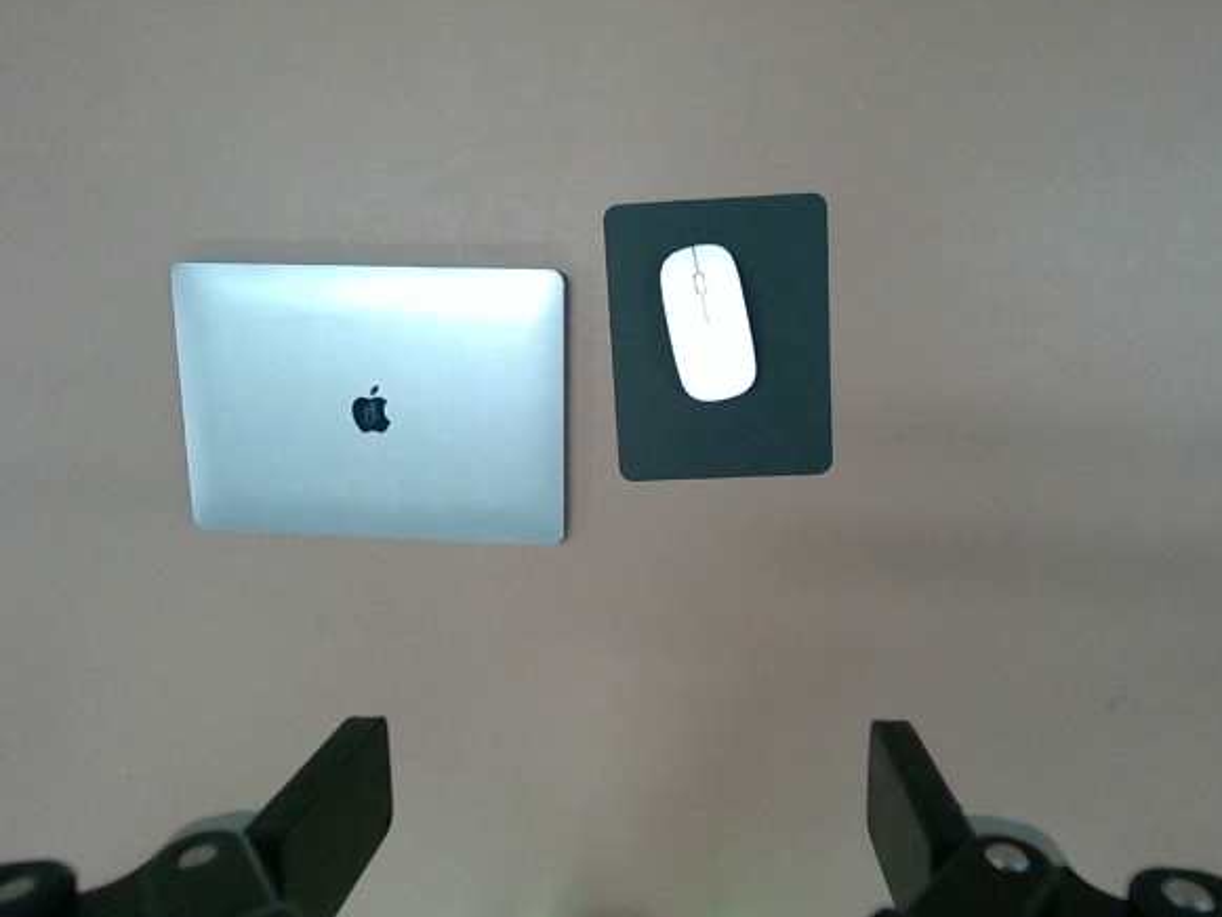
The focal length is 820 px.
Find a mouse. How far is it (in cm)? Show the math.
Position in the image: (699, 276)
Opposite edges: (693, 247), (723, 398)
Apparent span = sqrt((723 - 693)^2 + (398 - 247)^2) = 154 px
Actual span: about 11.1 cm
Depth = focal length * actual span / apparent span = 820 * 11.1 / 154 = 59.1 cm
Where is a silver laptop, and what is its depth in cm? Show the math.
Position in the image: (367, 402)
Opposite edges: (183, 400), (562, 407)
Apparent span = sqrt((562 - 183)^2 + (407 - 400)^2) = 379 px
Actual span: about 30.3 cm
Depth = focal length * actual span / apparent span = 820 * 30.3 / 379 = 65.6 cm
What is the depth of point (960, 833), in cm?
11.6
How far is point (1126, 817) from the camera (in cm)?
67.0
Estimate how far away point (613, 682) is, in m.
0.670
